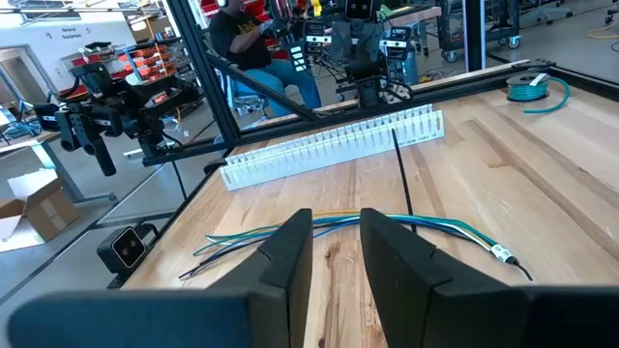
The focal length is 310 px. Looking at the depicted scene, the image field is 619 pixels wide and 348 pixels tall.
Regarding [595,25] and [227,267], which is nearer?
[227,267]

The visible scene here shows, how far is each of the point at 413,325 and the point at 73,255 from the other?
8.299ft

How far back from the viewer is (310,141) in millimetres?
556

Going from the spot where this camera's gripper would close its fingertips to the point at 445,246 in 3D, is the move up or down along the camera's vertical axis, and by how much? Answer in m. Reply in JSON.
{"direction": "down", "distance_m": 0.055}

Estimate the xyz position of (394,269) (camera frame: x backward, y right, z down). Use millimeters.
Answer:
(-75, 21, 23)

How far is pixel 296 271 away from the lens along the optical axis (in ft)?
0.208

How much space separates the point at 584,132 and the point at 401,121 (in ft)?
0.798

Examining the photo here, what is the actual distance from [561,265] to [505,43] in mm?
3705

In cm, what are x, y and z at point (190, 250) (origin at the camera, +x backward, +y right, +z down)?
(-43.4, -16.4, 10.8)

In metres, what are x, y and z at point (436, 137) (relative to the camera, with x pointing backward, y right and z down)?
(-0.529, 0.220, -0.061)

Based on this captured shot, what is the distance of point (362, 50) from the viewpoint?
54.4 centimetres

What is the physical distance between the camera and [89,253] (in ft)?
6.432

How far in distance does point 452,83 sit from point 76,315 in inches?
31.17

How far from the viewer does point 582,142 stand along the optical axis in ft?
1.313

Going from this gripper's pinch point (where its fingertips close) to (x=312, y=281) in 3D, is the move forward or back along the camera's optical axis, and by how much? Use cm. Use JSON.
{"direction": "forward", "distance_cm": 21.1}

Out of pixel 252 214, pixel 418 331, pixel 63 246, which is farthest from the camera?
pixel 63 246

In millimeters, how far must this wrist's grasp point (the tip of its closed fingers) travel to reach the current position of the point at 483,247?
253

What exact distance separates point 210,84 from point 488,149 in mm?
582

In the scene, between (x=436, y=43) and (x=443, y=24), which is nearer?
(x=443, y=24)

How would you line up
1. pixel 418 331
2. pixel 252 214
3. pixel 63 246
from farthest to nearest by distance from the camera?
pixel 63 246 → pixel 252 214 → pixel 418 331

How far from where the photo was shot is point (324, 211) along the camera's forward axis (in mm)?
432

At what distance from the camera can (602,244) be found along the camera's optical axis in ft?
0.873

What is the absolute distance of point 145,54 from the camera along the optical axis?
339.2 cm

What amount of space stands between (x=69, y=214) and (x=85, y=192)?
1.268ft

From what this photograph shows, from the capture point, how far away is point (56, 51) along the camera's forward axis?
3104mm

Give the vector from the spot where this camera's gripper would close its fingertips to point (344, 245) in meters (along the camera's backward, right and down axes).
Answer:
(-0.248, 0.032, 0.063)
